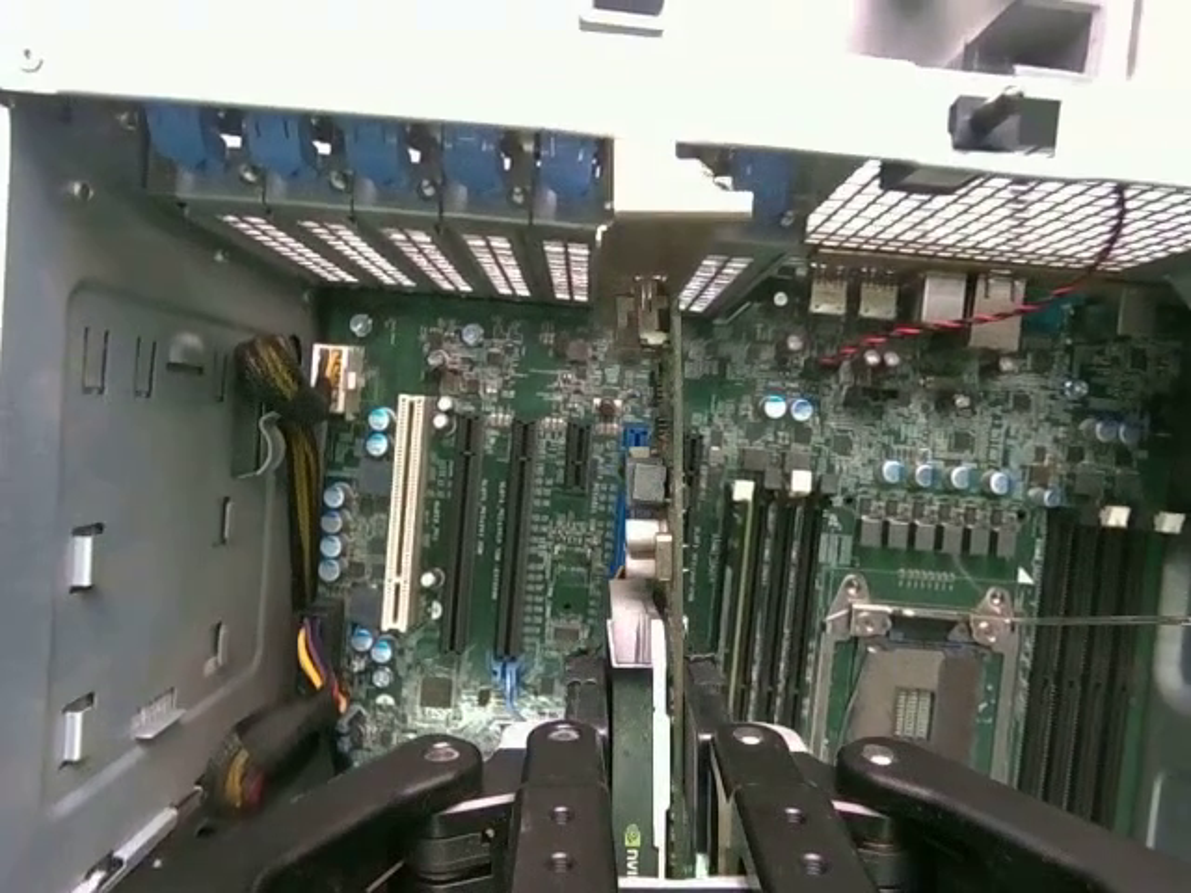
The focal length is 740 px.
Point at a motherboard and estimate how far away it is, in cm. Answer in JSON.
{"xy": [903, 501], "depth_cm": 27.6}
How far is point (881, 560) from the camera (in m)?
0.28
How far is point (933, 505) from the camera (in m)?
0.28
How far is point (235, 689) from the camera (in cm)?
23.4
